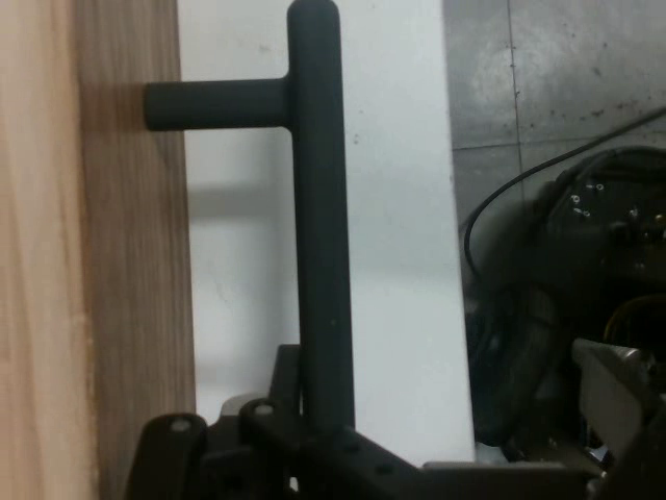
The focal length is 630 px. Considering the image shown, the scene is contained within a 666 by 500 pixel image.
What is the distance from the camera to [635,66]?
0.863 meters

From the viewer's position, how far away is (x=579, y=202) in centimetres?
68.3

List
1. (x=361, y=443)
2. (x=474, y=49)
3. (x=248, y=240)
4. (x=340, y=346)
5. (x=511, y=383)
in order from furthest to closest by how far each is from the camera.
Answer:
(x=474, y=49)
(x=511, y=383)
(x=248, y=240)
(x=340, y=346)
(x=361, y=443)

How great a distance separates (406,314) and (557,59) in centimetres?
72.1

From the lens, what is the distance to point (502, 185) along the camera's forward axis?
2.814 feet

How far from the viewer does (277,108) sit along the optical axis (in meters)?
0.163

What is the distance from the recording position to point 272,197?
25.5 centimetres

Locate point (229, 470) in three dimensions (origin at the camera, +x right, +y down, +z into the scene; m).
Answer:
(-0.020, 0.042, 0.120)

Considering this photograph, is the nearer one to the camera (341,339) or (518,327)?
(341,339)

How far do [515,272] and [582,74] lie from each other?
32.0 cm

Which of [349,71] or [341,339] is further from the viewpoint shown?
[349,71]

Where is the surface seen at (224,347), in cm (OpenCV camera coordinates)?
(-4.4, 4.0, 25.5)

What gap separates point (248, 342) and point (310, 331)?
0.105 m

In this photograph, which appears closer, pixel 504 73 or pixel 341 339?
pixel 341 339

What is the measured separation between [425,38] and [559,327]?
1.644ft

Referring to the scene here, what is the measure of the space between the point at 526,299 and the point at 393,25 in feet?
1.643

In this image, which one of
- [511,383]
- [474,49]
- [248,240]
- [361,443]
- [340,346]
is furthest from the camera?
[474,49]

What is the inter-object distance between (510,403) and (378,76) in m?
0.510

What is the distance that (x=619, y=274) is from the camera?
67.7cm

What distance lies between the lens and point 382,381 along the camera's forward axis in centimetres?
25.7

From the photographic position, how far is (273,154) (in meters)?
0.255

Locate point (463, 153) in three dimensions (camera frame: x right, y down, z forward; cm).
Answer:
(17.7, -13.0, 85.9)

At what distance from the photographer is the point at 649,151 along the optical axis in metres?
0.679
